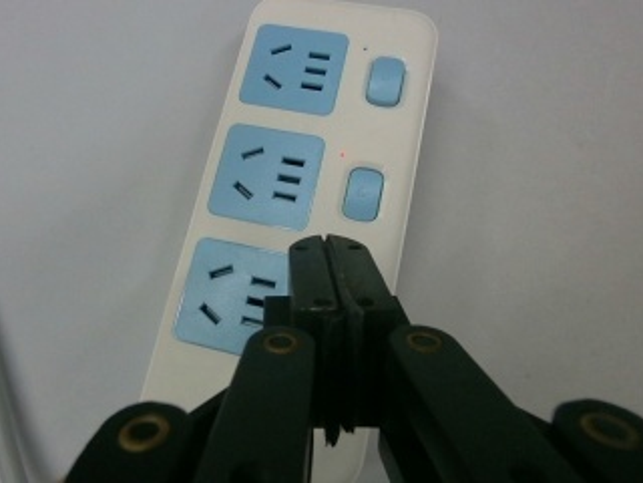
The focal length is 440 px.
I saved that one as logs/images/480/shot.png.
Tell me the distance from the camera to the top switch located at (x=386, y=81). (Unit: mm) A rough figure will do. Roughly 154 millimeters
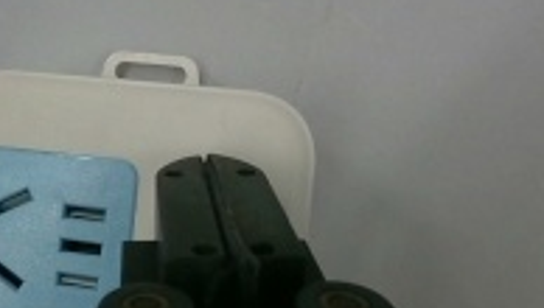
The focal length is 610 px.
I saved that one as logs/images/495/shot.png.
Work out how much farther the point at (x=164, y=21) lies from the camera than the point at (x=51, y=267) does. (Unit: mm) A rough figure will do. Roughly 32 millimeters
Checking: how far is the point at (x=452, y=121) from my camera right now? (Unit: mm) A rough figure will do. Roughly 143 millimeters
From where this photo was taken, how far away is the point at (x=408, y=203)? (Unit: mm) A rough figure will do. Roughly 142 millimeters
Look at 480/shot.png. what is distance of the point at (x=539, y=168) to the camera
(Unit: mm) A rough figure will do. Roughly 177 millimeters
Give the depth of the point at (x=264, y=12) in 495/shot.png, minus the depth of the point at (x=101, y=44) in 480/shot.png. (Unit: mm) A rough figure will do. -54 millimeters
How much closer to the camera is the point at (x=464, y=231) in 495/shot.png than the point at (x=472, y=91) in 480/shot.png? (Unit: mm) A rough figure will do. 44 millimeters
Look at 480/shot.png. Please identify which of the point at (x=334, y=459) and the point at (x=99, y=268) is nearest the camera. The point at (x=334, y=459)
